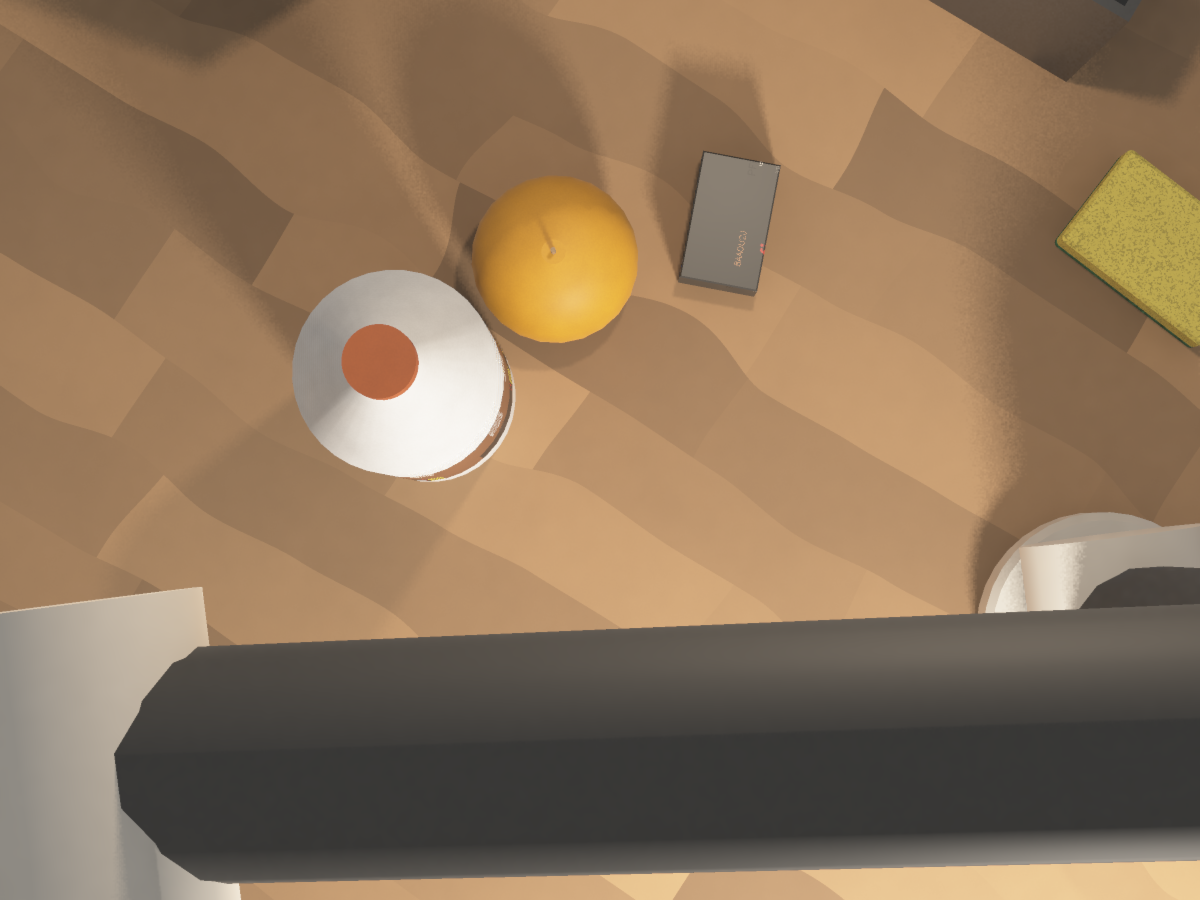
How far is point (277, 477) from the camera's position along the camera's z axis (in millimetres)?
1404

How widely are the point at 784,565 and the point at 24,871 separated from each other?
2.200 feet

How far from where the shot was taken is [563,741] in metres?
0.766

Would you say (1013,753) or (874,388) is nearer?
(1013,753)

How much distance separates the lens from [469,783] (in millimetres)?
771

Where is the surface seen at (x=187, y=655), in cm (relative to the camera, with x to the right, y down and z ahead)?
(-12.3, 6.1, 81.6)

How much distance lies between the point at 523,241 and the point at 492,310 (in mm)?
46

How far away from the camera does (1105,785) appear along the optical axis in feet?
2.416

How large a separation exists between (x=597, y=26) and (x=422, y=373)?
1.156 ft

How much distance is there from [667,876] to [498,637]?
2.038 ft

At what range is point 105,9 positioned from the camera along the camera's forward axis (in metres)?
1.410

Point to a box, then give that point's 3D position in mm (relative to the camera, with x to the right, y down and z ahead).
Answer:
(729,223), at (65, -114, 1373)

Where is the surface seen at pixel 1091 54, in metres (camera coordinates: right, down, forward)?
(0.239, -0.192, 1.328)

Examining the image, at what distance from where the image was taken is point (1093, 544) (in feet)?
4.148

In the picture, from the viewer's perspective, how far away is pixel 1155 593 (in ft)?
3.763

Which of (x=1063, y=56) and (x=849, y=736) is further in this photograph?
(x=1063, y=56)

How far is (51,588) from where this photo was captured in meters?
1.403

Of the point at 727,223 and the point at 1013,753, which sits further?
the point at 727,223
